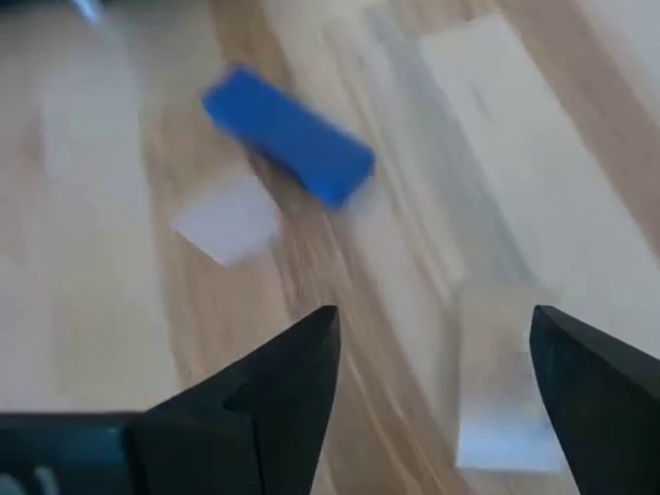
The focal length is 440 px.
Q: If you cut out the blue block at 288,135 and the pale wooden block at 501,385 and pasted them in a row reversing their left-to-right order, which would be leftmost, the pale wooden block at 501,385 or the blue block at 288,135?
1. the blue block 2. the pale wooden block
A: 2
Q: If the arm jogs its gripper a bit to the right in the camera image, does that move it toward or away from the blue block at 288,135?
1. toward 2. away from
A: 2
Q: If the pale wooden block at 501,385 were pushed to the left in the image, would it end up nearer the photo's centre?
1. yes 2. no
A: 1
